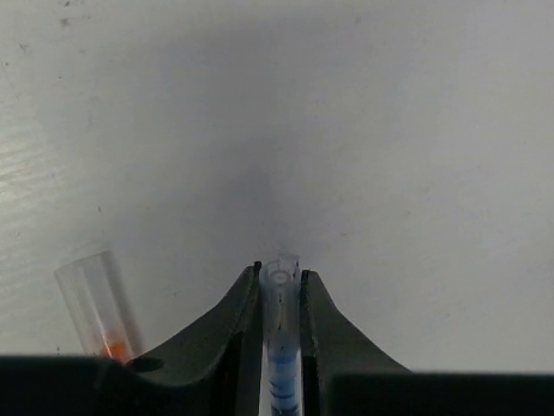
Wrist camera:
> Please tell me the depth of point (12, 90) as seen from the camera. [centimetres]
15
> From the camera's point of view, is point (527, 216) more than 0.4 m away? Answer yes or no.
no
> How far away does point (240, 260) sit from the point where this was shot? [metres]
0.18
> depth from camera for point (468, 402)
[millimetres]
31
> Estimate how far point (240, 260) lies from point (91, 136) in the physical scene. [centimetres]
7
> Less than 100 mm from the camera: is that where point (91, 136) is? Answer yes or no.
no
